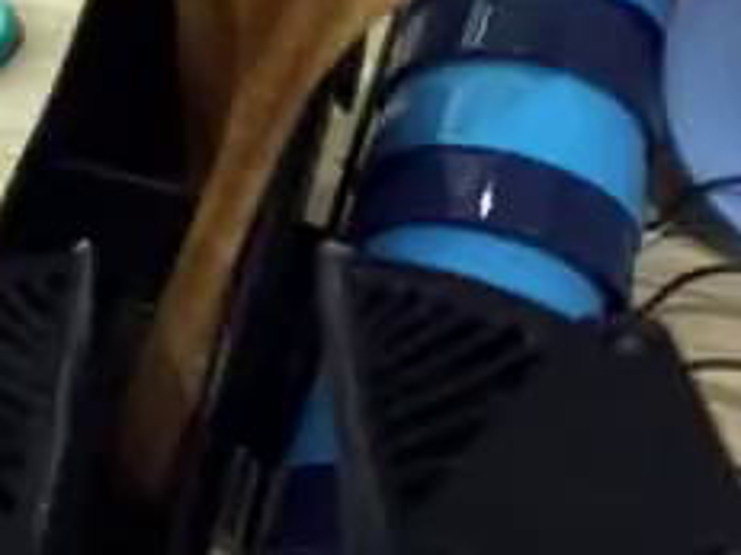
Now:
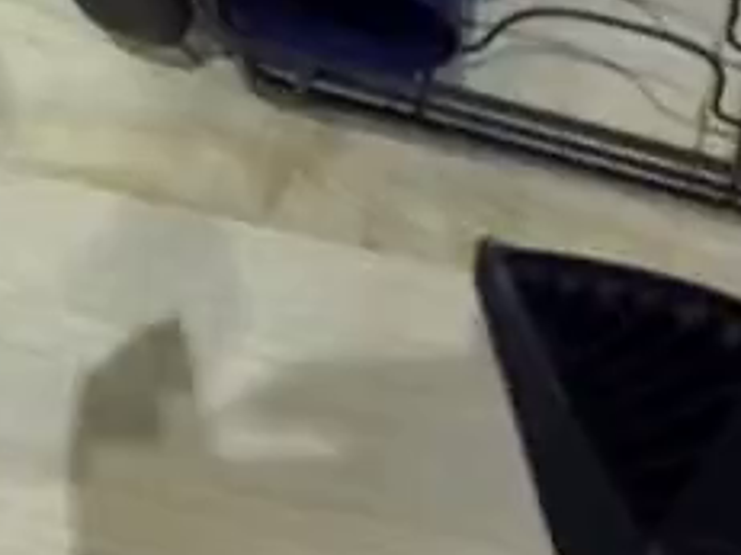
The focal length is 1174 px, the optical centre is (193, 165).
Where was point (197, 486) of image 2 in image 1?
out of view
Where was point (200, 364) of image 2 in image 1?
out of view
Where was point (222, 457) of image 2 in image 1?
out of view
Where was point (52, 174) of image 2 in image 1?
out of view
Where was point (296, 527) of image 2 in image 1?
out of view
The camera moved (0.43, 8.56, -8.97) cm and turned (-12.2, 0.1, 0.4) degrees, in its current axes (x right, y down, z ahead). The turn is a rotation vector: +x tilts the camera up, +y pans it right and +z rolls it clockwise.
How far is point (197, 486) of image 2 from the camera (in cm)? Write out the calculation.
In image 1: out of view, so can't triangulate
Depth by eye ≈ 39.8 cm
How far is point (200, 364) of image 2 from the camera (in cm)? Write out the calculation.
In image 1: out of view, so can't triangulate
Depth by eye ≈ 40.8 cm
